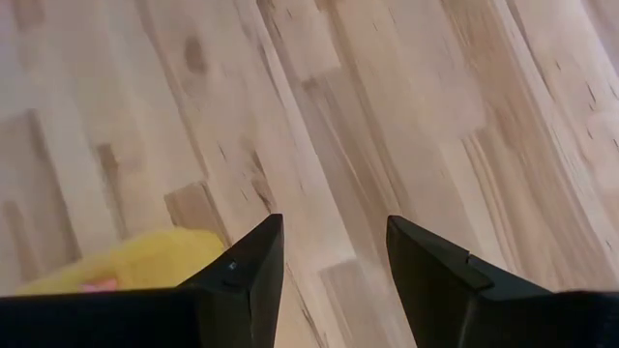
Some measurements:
[request] What's the range from the camera to the yellow tray near (126, 261)?
[reply] 0.261 meters
[request] How far does the yellow tray near (126, 261) sit from the spot at pixel (81, 188)?
[reply] 0.075 meters
[request] Going by depth from the camera, is the spot at pixel (472, 143) the nearer one relative to the spot at pixel (81, 188)?
[reply] yes
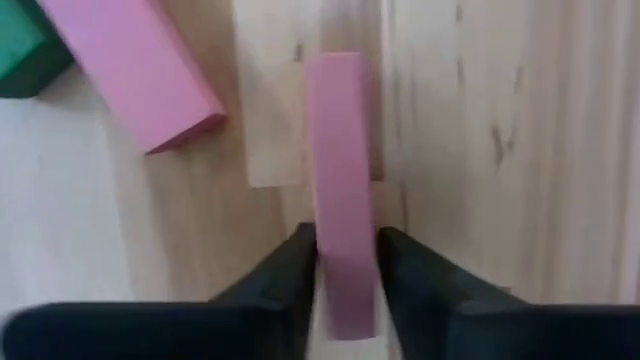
[request] What's the range from the camera to the pink block near (340, 190)?
[reply] 0.077 meters
[request] How far does the table near (501, 150) sit from the pink block near (340, 190)?
[reply] 0.053 meters
